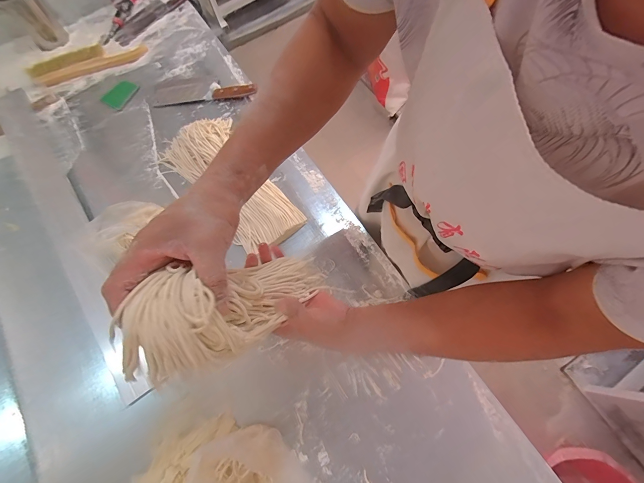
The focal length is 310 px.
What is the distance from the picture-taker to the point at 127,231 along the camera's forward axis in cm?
67.0

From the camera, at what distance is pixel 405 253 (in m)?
0.558

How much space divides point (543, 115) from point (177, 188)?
0.792 metres

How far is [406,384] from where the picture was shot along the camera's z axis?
0.582 m

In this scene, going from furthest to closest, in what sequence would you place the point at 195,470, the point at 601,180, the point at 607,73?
1. the point at 195,470
2. the point at 601,180
3. the point at 607,73

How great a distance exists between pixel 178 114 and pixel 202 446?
824 mm

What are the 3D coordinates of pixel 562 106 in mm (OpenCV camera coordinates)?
(136, -76, 174)

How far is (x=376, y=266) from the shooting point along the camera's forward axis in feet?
2.186

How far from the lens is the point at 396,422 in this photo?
56.1cm

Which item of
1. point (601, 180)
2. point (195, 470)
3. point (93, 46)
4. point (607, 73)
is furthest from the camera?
point (93, 46)

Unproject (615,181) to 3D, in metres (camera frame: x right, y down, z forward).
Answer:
(0.175, -0.035, 0.183)

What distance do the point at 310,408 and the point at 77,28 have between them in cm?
139.5

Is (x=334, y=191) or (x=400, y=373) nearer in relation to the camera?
(x=400, y=373)

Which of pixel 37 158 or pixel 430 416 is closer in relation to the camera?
pixel 430 416

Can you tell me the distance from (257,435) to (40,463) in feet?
1.460

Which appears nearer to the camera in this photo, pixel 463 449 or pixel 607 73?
pixel 607 73

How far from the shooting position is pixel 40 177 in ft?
2.763

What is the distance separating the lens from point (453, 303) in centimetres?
37.7

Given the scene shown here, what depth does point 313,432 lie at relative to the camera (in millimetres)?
563

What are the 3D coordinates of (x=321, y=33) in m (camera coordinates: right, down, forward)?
(0.000, -0.237, 0.349)

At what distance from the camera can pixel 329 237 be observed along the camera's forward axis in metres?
0.702

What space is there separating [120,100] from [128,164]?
246 mm

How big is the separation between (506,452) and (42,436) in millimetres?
895
